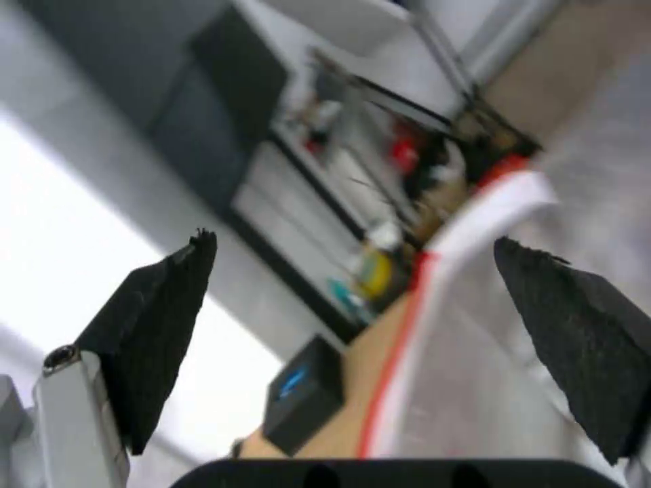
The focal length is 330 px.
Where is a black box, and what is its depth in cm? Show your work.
Position in the image: (306, 394)
Opposite edges: (279, 373), (327, 419)
Size in pixels = √((327 - 279)² + (419 - 373)²) = 66 px
True size ≈ 15.9 cm
Distance from the camera = focal length · true size / size in pixels = 330 · 15.9 / 66 = 79.5 cm
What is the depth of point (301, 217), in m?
1.343
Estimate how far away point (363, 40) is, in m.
1.708
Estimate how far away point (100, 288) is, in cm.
84.5
